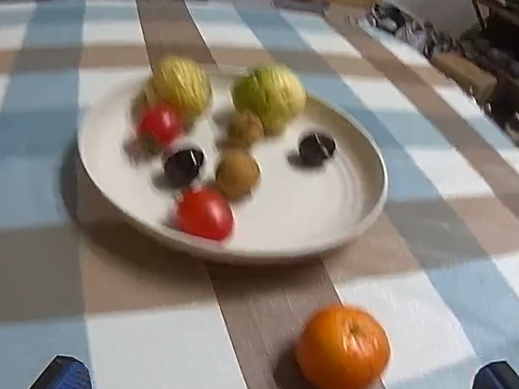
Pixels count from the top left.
Input: Estimate the green-yellow fruit at (273, 93)'s real width, not how big it looks in the image.
Output: 4.6 cm
Input: Can you tell how far the cream plate at (297, 214) is from the camera?
Output: 28.5 cm
Input: Which of the green-yellow fruit at (273, 93) and the dark fruit at (181, 166) is at the greater distance from the camera?
Output: the green-yellow fruit
Input: Using depth, how far is the green-yellow fruit at (273, 93) from the dark fruit at (181, 166)?
Output: 9.2 cm
